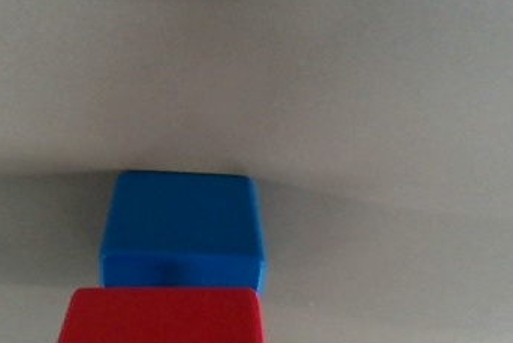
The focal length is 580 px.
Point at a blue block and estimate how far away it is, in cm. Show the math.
Location: (180, 228)
Opposite edges: (107, 228), (259, 231)
Size in the image = √((259 - 107)² + (231 - 228)²) = 152 px
Physical size ≈ 4.8 cm
Distance = focal length · physical size / size in the image = 580 · 4.8 / 152 = 18.3 cm
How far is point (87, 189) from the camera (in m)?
0.21
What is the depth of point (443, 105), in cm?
19.6
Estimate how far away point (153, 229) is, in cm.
18.1
